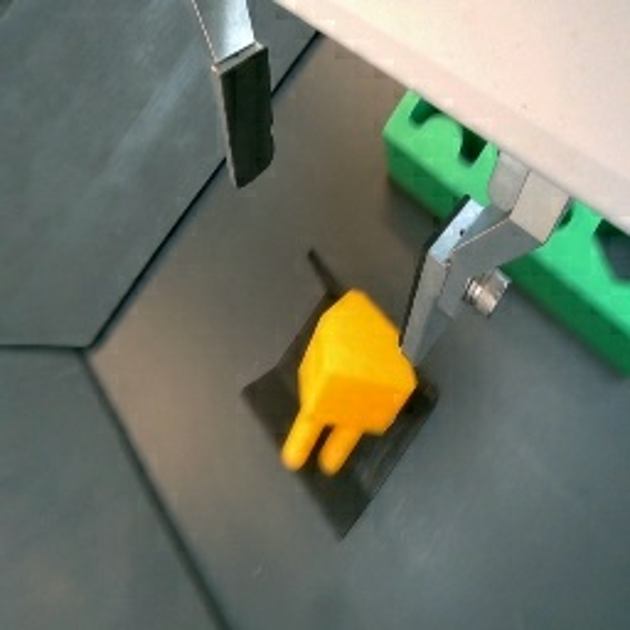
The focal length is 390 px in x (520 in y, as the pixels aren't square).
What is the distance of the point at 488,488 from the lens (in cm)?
29.2

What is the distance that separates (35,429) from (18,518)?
6.5cm

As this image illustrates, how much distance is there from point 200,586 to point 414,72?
14.06 inches

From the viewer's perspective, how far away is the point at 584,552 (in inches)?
10.58

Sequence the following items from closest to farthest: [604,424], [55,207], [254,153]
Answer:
[254,153] < [604,424] < [55,207]

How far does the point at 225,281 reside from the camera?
392 mm

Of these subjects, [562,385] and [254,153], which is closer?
[254,153]

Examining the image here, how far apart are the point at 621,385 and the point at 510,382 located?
0.07m

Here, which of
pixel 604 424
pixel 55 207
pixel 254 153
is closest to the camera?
pixel 254 153

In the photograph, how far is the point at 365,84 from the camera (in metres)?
0.39

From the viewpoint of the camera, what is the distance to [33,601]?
0.958ft

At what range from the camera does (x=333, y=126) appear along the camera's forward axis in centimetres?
39.2

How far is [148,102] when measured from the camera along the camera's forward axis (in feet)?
1.26

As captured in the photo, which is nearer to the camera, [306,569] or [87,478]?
[306,569]

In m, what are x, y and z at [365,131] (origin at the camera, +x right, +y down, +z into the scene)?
(0.057, -0.137, 0.381)

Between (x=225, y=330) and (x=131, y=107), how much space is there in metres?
0.19

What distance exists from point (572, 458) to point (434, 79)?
291 millimetres

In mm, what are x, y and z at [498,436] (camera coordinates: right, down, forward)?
(149, 71, 298)

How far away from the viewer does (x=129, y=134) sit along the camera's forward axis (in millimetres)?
386

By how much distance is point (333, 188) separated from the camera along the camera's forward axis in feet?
1.24

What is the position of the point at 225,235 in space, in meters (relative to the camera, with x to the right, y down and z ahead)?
(-0.086, -0.063, 0.402)

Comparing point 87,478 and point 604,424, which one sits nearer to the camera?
point 604,424

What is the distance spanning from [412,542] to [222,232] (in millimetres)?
283
